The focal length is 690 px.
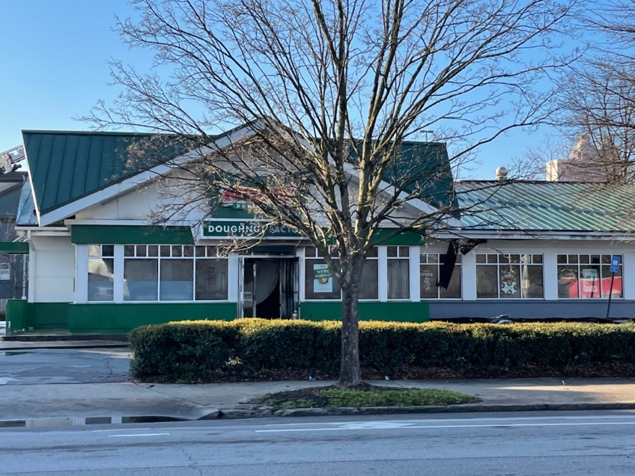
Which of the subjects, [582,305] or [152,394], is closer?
[152,394]

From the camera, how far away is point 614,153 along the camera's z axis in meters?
16.5

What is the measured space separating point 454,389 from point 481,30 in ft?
22.8

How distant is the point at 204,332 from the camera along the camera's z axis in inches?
571

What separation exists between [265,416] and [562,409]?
17.4ft

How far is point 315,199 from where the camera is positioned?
505 inches

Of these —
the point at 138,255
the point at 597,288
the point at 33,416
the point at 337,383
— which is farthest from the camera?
the point at 597,288

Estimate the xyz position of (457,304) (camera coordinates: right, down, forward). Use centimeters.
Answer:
(508, 242, 2491)

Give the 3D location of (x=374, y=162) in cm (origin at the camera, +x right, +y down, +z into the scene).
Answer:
(110, -146, 1341)

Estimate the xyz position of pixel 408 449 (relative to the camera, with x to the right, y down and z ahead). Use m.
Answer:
(1.10, 2.55, 8.31)

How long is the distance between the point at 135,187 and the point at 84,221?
6.37ft

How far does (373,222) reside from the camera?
517 inches

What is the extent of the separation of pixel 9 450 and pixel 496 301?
1973 cm

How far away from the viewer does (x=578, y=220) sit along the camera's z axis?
25.9m

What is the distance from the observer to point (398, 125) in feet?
43.3

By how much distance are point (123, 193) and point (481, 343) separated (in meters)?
12.1

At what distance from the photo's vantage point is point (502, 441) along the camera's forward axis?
885 cm

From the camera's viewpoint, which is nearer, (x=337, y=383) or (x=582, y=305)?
(x=337, y=383)

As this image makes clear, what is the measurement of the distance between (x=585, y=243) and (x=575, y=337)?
11.1 m

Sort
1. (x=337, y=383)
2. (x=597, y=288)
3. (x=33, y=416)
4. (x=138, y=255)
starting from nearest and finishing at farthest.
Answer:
(x=33, y=416), (x=337, y=383), (x=138, y=255), (x=597, y=288)

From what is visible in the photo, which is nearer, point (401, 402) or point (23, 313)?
point (401, 402)

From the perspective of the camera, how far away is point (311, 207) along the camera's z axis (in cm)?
1825

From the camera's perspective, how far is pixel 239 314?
73.6 ft
